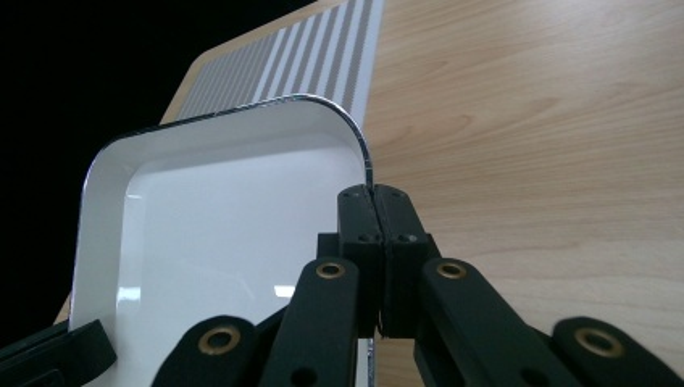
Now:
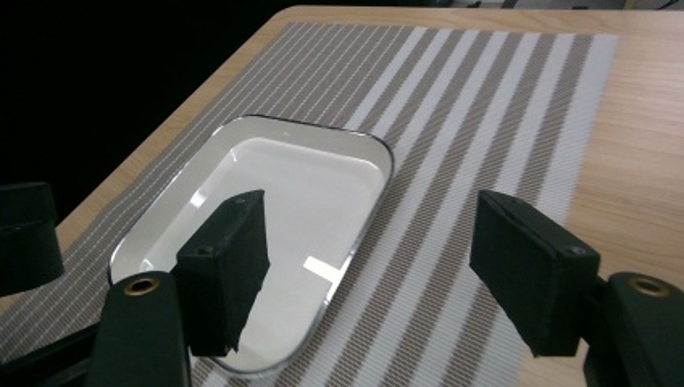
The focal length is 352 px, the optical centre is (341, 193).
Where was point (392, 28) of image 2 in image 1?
[266, 37]
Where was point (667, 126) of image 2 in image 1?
[411, 20]
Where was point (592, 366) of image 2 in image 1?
on the gripper
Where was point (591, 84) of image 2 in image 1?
[375, 16]
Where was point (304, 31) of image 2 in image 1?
[213, 65]
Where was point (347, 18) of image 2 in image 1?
[237, 45]
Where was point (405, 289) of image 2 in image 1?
hidden
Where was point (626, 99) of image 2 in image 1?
[393, 16]
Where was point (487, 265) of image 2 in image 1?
on the gripper
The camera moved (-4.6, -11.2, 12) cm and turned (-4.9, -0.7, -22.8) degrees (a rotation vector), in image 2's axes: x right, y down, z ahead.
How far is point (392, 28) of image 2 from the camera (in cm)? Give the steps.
Match in image 1: (266, 37)
Lens distortion: small
With the camera's turn undone = (266, 37) rotated by (4.9, 0.7, 22.8) degrees = (342, -17)
Disparity in x = 342 - 392 = -50 px
Pixels from centre = 342 - 341 = 1 px
Depth = (focal length * move right - pixels from centre * move ahead) / disparity = (352 * (-4.6) - 1 * 12) / (-50) = (-1619.2 - 12) / (-50) = -1631.2 / (-50) = 32.6 cm
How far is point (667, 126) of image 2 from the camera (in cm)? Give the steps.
Match in image 1: (411, 20)
Lens distortion: small
With the camera's turn undone = (411, 20) rotated by (4.9, 0.7, 22.8) degrees = (489, 25)
Disparity in x = 489 - 667 = -178 px
Pixels from centre = 489 - 341 = 148 px
Depth = (focal length * move right - pixels from centre * move ahead) / disparity = (352 * (-4.6) - 148 * 12) / (-178) = (-1619.2 - 1776) / (-178) = -3395.2 / (-178) = 19.1 cm
